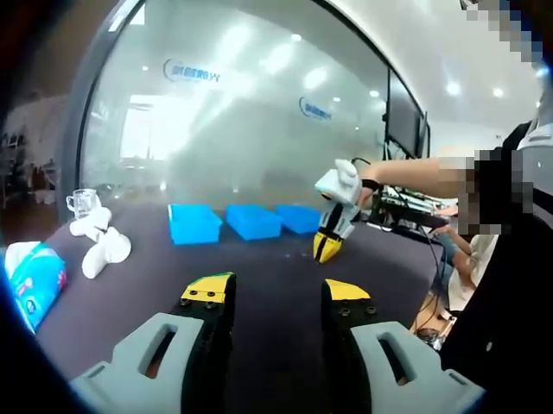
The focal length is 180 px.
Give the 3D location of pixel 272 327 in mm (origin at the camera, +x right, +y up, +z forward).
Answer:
(-10, -155, 185)

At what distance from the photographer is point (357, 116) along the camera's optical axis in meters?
1.097

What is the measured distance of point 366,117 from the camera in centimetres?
116.5

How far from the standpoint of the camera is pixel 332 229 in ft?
1.210

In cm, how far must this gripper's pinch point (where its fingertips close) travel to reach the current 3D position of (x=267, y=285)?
17.8

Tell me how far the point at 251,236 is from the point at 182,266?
0.694ft

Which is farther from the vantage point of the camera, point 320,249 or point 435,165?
point 320,249

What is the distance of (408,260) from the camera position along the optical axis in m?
0.409

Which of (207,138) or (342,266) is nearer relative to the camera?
(342,266)

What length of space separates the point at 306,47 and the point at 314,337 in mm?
1176

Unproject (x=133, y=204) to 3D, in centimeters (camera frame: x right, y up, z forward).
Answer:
(-54.0, -1.3, 50.6)

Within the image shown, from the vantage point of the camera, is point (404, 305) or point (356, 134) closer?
point (404, 305)

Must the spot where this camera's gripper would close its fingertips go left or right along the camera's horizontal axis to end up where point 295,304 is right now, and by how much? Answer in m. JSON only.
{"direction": "right", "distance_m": 0.023}

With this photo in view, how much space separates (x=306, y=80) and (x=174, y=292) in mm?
1012

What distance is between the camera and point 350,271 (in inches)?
13.81

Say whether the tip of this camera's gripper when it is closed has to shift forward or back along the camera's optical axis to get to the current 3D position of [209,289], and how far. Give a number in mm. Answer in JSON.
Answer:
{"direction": "back", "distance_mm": 37}

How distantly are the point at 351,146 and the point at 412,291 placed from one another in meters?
1.037

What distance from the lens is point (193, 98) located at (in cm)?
54.3

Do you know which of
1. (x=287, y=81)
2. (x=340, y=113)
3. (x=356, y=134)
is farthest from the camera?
(x=356, y=134)

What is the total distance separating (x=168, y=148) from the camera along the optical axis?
545 mm

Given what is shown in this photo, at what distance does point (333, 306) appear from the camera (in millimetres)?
76

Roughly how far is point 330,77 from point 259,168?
730 mm

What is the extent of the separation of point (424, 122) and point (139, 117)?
1.757 metres

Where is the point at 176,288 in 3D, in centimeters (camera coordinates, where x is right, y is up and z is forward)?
(-15.4, -12.9, 21.5)

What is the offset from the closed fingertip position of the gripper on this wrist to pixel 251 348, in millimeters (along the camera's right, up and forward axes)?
(-29, -108, 22)

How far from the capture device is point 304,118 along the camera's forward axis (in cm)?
85.4

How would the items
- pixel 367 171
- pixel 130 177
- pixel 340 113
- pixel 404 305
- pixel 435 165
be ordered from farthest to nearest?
pixel 340 113 → pixel 130 177 → pixel 367 171 → pixel 435 165 → pixel 404 305
